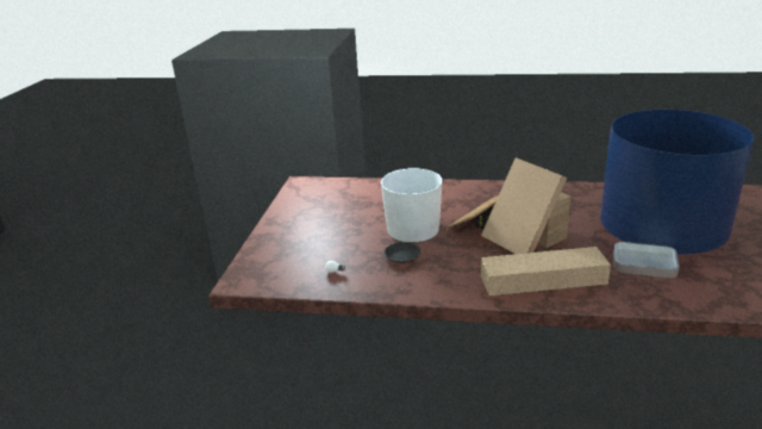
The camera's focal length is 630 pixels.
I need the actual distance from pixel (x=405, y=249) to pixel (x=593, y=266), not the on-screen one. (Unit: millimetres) 351
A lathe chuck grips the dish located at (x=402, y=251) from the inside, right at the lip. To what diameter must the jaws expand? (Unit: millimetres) 67
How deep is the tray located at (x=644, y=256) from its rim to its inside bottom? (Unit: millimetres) 13
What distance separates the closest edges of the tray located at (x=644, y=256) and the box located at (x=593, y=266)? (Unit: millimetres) 31
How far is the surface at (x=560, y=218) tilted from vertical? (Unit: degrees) 0
